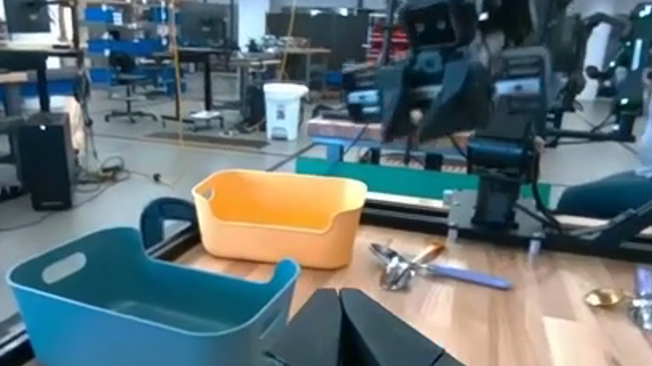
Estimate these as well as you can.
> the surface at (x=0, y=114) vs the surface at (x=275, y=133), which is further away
the surface at (x=275, y=133)
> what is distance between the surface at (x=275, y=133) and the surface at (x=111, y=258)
5.1 meters
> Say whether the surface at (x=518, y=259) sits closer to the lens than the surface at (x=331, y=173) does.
yes
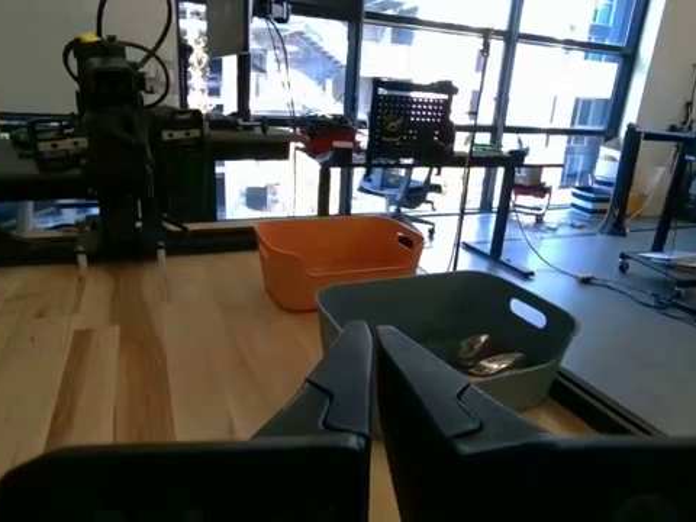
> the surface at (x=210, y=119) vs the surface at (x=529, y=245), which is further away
the surface at (x=529, y=245)
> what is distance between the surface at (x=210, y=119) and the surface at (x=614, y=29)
4.8 meters
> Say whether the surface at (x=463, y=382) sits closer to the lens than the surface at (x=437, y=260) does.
yes
